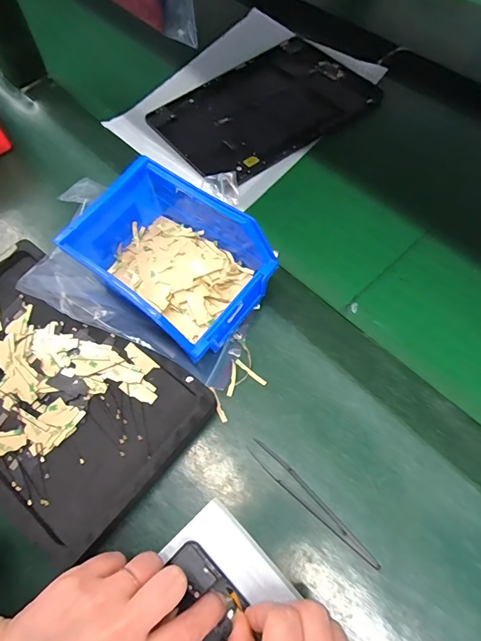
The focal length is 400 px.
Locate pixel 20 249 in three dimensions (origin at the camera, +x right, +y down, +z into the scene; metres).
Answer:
(-0.214, -0.068, 0.379)

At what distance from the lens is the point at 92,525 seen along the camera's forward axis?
255 mm

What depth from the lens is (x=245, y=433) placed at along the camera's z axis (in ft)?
0.99

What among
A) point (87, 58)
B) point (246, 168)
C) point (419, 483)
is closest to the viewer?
point (419, 483)

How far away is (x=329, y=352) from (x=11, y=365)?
0.26m

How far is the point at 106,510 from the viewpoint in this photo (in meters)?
0.26

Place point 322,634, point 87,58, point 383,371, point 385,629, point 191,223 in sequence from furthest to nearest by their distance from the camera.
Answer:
1. point 87,58
2. point 191,223
3. point 383,371
4. point 385,629
5. point 322,634

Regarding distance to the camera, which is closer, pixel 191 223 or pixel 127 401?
pixel 127 401

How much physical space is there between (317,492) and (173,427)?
114 mm

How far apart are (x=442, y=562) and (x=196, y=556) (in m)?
0.16

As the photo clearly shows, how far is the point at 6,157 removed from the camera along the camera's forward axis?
48.0 centimetres

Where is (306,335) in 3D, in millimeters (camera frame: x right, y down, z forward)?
(55, 14, 335)

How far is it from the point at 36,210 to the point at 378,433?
412 millimetres

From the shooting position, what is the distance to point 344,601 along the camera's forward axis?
25.3 cm

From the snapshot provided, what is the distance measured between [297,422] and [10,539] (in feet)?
0.72

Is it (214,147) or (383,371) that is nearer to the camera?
(383,371)

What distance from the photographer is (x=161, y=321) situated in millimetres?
268

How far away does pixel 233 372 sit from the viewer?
0.32m

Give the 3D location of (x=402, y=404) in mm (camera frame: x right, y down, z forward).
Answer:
(123, 65, 305)

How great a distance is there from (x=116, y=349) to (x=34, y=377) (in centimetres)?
6.8

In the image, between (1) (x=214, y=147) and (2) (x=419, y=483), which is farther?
(1) (x=214, y=147)

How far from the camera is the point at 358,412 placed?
0.995 feet

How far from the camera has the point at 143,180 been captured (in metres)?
0.34
